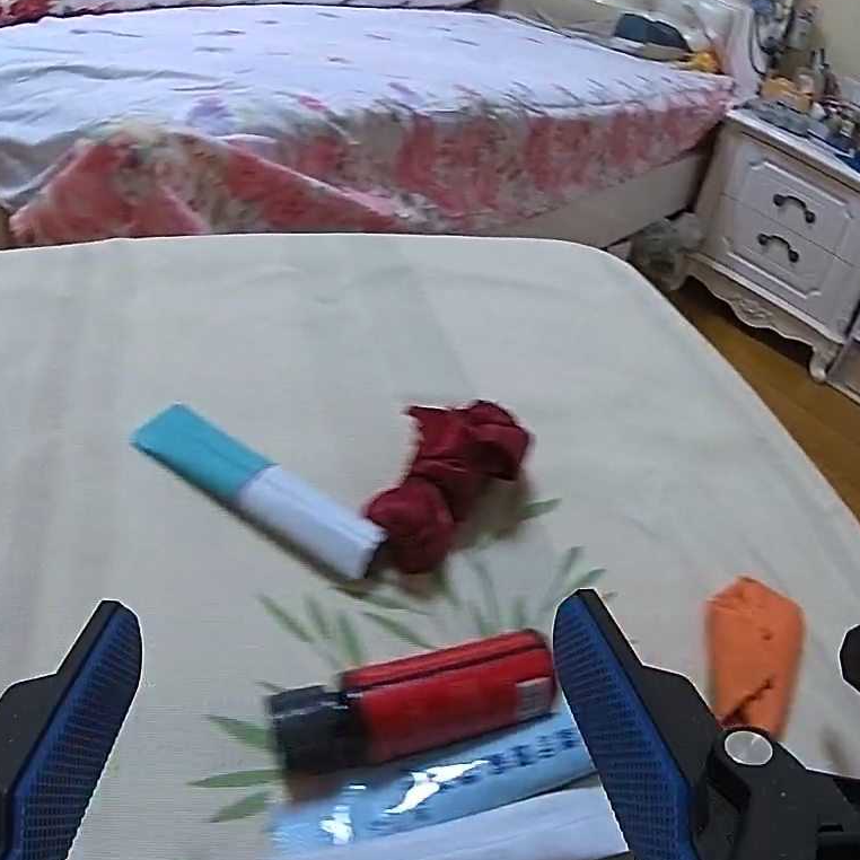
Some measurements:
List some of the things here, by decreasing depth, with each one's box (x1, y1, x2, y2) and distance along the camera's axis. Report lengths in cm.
- dark red cloth: [363, 401, 532, 573], 21.3 cm
- blue and white tube: [131, 404, 385, 580], 20.2 cm
- white tube: [235, 464, 385, 580], 20.2 cm
- orange cloth: [707, 577, 805, 737], 17.6 cm
- light blue tube: [271, 705, 594, 854], 15.0 cm
- red cylindrical bottle: [267, 630, 555, 774], 14.6 cm

